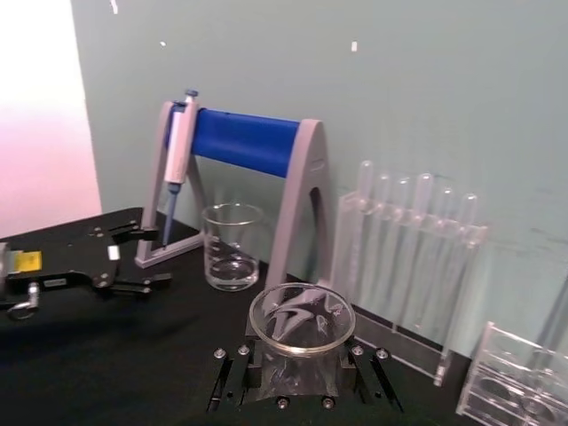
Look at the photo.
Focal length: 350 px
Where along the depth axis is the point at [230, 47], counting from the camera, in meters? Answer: 0.564
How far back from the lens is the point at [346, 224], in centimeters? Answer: 43.0
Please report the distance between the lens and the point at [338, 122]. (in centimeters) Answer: 47.2
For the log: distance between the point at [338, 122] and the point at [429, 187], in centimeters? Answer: 16.7
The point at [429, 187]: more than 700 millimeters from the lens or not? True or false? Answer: False.
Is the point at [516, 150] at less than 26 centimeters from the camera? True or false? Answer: False.
